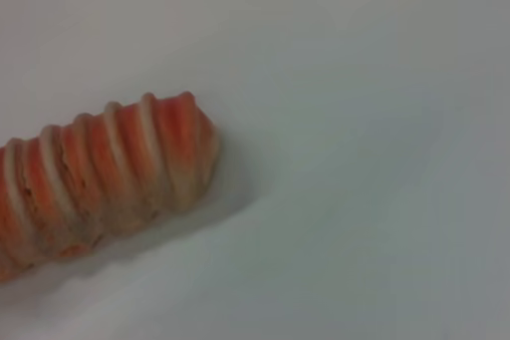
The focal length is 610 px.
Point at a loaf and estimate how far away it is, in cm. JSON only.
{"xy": [95, 178], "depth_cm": 27.1}
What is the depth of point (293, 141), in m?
0.307
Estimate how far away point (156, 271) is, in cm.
28.3
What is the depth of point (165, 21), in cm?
37.0
